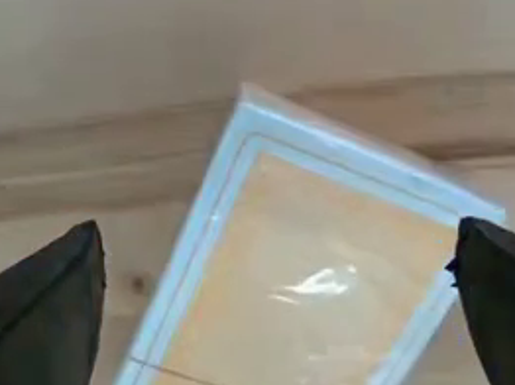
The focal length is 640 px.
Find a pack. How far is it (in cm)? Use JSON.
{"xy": [287, 283], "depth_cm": 15.1}
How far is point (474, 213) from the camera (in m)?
0.14
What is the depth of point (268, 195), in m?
0.14
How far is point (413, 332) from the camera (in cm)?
15.4
